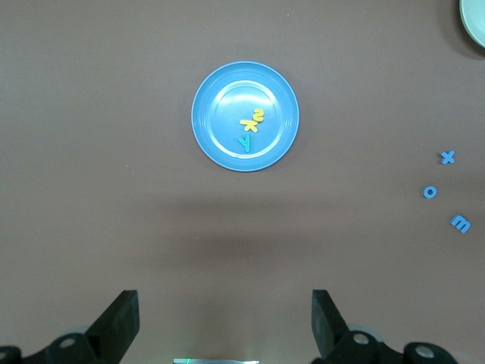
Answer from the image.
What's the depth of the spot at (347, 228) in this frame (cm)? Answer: Roughly 60.1 cm from the viewpoint.
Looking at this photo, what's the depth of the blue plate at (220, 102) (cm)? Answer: The blue plate at (220, 102) sits about 54.9 cm away.
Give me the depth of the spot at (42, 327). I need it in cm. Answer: The camera is 64.2 cm from the spot at (42, 327).
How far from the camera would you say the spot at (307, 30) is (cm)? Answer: Its depth is about 53.5 cm.
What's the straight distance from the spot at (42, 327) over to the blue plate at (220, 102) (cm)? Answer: Around 62.4 cm.
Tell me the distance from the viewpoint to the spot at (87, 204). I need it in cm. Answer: Around 59.4 cm.
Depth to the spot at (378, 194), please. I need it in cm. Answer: I'd estimate 58.9 cm.
